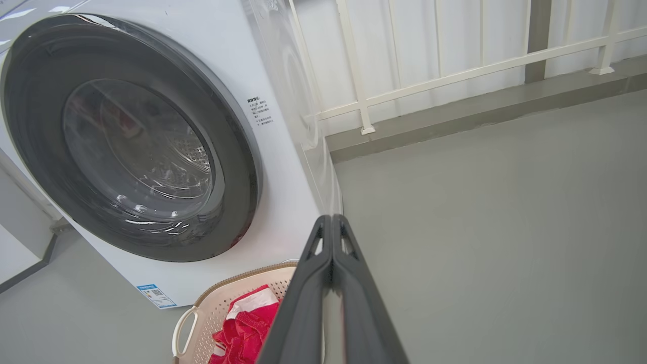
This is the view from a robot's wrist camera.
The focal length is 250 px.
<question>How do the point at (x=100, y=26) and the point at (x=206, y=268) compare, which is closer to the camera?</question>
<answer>The point at (x=100, y=26)</answer>
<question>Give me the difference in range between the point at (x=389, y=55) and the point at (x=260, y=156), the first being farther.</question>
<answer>Around 85 cm</answer>
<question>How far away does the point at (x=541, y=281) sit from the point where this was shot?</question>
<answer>Around 55 cm</answer>
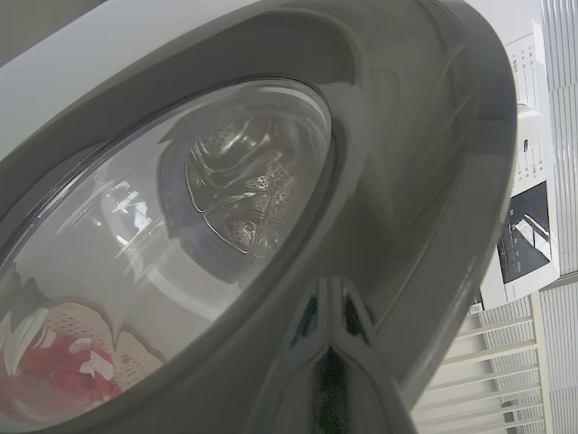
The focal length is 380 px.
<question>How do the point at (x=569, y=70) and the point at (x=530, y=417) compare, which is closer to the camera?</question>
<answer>The point at (x=569, y=70)</answer>
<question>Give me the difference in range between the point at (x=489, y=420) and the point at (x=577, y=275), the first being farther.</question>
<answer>Around 34 cm</answer>
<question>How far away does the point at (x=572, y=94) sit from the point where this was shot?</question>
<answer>Around 125 cm</answer>
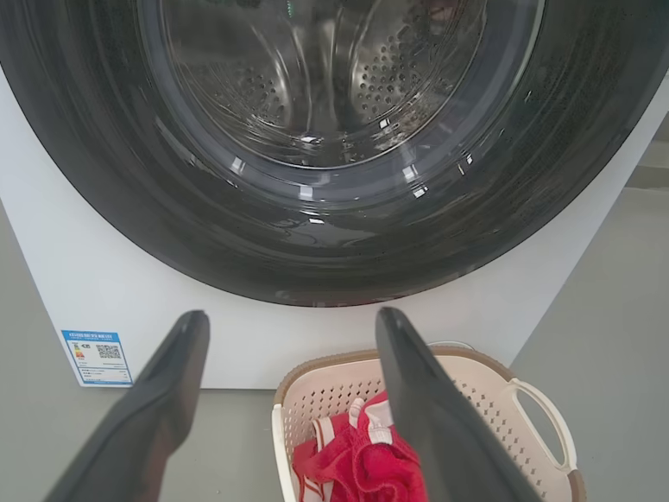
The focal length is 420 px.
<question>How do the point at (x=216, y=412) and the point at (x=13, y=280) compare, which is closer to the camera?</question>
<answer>The point at (x=216, y=412)</answer>
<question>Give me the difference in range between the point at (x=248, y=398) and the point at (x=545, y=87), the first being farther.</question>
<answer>Around 24 cm</answer>
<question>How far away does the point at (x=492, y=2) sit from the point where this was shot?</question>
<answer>Around 37 cm</answer>
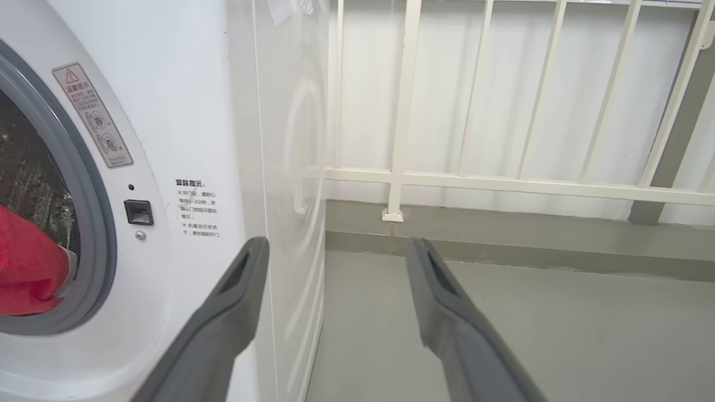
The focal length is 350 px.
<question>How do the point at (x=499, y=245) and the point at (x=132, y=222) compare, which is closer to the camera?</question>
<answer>The point at (x=132, y=222)</answer>
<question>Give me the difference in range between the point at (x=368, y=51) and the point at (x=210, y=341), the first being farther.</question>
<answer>Around 119 cm</answer>
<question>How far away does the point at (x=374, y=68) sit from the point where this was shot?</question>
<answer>Around 128 cm</answer>
